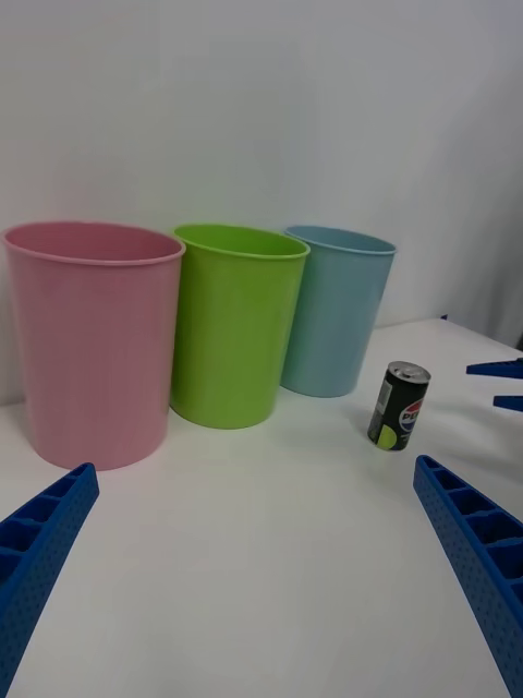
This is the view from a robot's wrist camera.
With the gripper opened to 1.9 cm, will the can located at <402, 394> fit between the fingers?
No
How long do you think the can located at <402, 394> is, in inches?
4.4 in
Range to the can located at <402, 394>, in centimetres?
49.0 cm
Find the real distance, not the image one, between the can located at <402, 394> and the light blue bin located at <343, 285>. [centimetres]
15.9 cm
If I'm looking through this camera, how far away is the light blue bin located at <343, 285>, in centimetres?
55.4 cm
